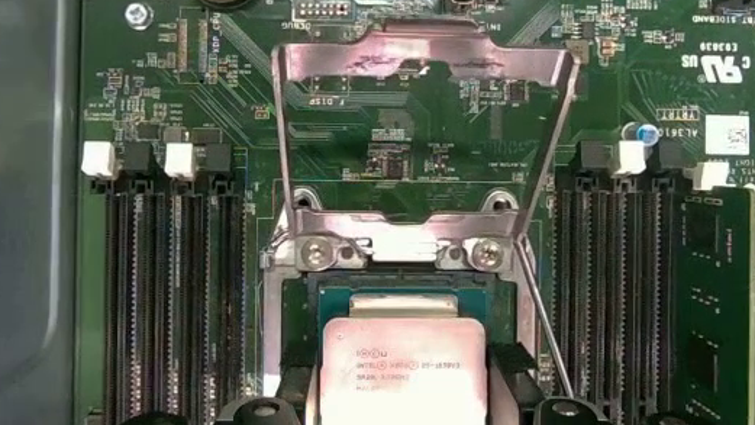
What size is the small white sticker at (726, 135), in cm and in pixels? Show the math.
Physical size: about 1.3 cm
Endpoints: (706, 135), (748, 135)
Size in the image = 748 - 706 = 42 px
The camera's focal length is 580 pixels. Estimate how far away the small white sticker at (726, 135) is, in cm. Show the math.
Depth = focal length * physical size / size in the image = 580 * 1.3 / 42 = 18.0 cm
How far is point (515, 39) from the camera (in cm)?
16.5
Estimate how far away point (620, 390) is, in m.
0.16
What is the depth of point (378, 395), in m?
0.15
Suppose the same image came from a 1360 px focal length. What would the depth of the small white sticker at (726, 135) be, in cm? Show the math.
Depth = focal length * physical size / size in the image = 1360 * 1.3 / 42 = 42.1 cm
